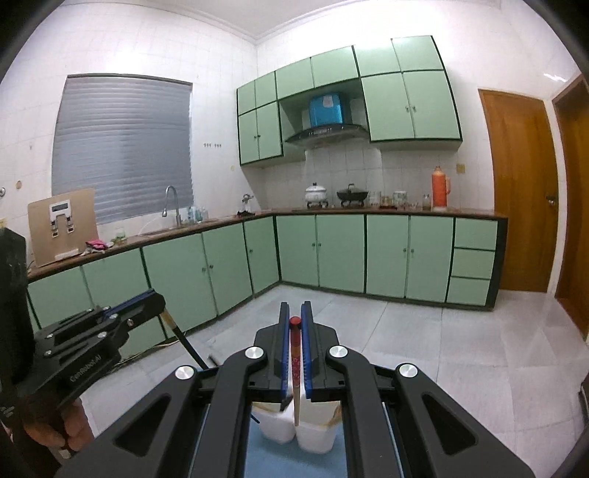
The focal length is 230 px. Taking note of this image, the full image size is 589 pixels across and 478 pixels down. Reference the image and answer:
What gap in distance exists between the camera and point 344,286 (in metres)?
2.061

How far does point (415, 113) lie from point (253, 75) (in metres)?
2.351

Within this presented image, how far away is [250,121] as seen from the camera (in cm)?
229.5

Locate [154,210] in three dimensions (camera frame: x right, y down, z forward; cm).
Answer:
(-125.3, -35.3, 172.9)

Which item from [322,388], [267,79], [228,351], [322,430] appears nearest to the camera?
[322,388]

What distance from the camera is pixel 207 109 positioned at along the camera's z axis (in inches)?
79.51

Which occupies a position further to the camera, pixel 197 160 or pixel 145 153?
pixel 197 160

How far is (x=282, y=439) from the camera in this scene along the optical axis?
31.6 cm

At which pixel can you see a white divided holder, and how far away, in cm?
[298,430], 27.6 cm

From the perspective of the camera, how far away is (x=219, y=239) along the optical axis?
173.7 cm

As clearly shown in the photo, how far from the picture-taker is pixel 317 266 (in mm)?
2174

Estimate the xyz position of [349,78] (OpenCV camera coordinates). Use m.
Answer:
(0.499, -1.555, 1.567)

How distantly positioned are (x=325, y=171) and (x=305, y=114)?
0.769 metres

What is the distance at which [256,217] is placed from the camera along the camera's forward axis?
2103mm

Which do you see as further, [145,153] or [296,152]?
[296,152]

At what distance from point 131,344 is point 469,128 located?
131.74 inches

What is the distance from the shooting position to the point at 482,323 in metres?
1.208

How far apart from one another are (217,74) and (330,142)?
1.659 meters
